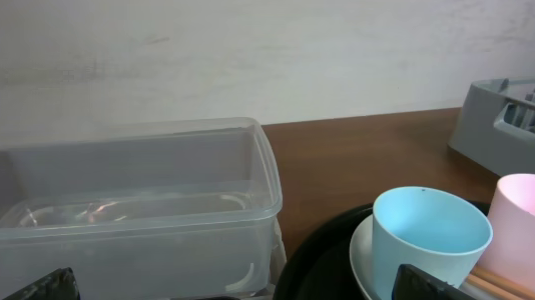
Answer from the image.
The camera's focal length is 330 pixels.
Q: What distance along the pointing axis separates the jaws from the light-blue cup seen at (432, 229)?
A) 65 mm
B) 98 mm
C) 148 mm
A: C)
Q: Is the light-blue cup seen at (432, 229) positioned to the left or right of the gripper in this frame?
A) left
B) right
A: B)
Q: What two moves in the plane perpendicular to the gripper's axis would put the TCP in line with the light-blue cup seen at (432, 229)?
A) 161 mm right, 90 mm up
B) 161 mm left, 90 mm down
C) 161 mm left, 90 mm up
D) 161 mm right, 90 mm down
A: D)
